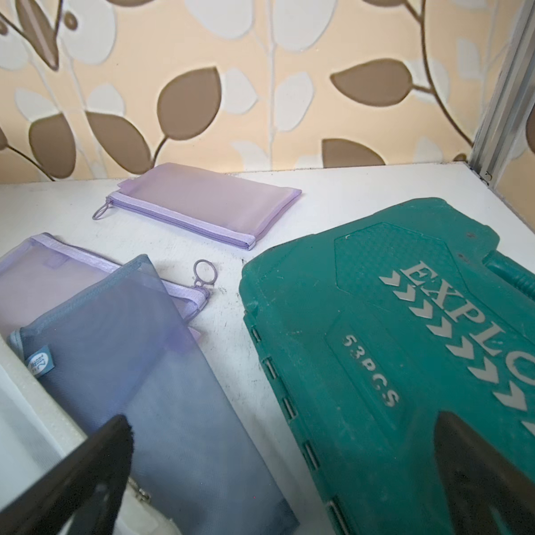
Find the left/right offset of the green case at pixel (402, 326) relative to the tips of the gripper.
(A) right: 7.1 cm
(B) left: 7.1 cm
A
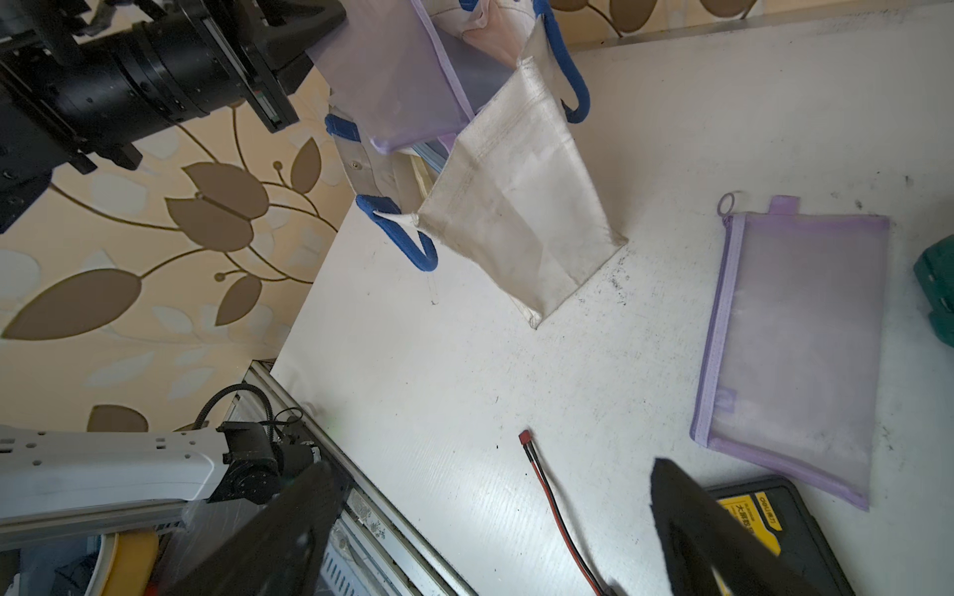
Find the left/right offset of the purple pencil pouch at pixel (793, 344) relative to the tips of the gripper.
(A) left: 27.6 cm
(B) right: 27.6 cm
B
